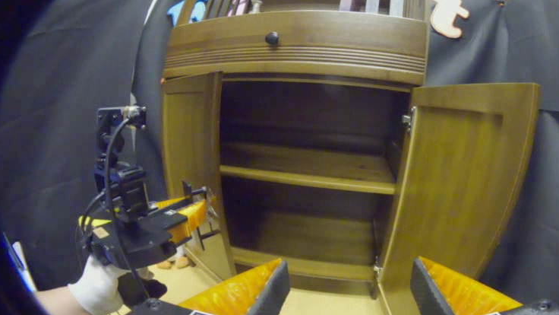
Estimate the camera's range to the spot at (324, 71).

Around 333 millimetres.

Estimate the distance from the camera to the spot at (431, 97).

Around 229 millimetres.

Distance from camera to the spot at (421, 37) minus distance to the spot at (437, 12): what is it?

Around -531 millimetres.

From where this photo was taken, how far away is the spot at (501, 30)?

Around 708 millimetres.

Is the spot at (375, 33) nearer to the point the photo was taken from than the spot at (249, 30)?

Yes.

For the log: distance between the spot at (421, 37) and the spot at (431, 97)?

Around 142 millimetres.

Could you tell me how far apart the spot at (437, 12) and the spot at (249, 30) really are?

Around 1072 millimetres.

